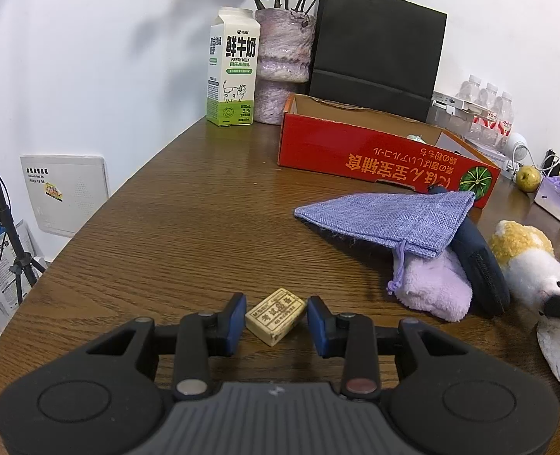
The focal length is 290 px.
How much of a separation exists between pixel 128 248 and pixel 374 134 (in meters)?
0.296

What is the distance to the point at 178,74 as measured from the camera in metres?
0.608

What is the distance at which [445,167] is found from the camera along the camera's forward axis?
341 mm

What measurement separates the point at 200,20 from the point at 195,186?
0.508 meters

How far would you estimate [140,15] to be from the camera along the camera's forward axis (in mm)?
514

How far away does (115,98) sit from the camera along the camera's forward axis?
63.4 cm

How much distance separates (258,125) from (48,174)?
0.779 meters

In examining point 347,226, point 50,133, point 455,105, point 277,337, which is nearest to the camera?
point 277,337

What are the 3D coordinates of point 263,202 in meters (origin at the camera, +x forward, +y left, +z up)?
(0.289, 0.017, 0.025)

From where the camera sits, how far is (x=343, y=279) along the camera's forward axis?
0.679 ft

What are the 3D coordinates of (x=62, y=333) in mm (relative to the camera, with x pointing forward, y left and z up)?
(129, 131, -63)

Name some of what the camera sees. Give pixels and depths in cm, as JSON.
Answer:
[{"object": "pale purple fluffy cloth", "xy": [434, 283], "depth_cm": 16.8}, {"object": "small cream eraser block", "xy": [275, 316], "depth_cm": 15.0}, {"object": "lilac drawstring bag", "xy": [387, 218], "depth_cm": 21.5}, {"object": "red cardboard box", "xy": [376, 155], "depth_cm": 34.6}, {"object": "wooden bench", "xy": [186, 229], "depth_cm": 23.5}, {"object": "milk carton", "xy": [232, 66], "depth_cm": 45.5}]

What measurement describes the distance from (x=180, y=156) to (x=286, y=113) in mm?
153

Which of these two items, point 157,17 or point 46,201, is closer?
point 157,17

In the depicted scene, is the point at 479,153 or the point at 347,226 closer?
the point at 347,226

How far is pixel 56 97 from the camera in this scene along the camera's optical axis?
0.615 meters

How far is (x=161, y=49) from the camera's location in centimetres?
56.9

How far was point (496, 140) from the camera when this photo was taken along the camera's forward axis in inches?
23.00
